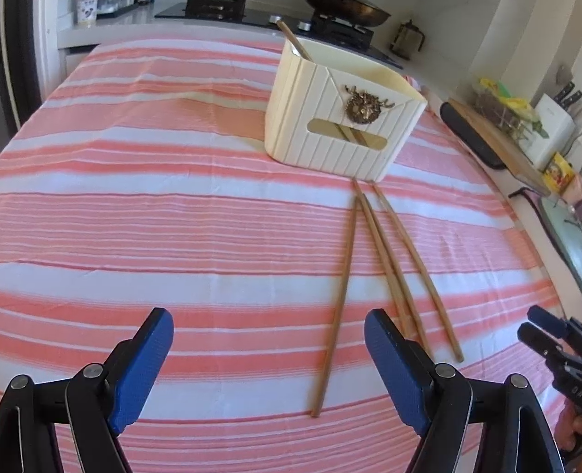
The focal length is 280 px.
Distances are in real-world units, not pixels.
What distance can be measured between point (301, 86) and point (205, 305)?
0.698ft

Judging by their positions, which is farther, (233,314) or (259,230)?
(259,230)

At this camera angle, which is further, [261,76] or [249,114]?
[261,76]

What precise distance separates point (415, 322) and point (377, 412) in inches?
3.58

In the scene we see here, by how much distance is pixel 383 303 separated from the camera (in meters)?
0.237

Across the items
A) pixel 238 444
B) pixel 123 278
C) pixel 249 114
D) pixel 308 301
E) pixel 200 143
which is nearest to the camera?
pixel 238 444

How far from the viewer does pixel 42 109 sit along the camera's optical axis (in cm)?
27.3

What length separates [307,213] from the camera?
0.277m

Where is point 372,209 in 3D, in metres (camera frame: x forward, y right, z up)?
(0.305, 0.090, 0.029)

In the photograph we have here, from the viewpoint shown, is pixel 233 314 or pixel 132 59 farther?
pixel 132 59

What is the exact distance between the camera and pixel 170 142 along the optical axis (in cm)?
28.4

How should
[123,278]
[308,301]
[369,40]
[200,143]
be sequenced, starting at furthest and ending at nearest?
1. [369,40]
2. [200,143]
3. [308,301]
4. [123,278]

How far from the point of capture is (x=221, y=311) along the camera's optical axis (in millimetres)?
191

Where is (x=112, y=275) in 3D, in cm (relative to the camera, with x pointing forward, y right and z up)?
(17.8, -13.0, -2.9)

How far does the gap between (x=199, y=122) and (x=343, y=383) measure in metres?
0.322

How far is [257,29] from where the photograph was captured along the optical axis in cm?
57.0

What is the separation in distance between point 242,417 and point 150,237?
5.96 inches

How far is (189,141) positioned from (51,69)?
1.891ft

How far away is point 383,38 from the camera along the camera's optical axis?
104.1 centimetres

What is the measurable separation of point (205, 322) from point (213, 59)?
1.722 feet

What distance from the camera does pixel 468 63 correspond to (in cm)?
73.4

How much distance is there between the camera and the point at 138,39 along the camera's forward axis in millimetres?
457

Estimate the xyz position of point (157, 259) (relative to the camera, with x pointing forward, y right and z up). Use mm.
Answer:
(199, -101, -17)
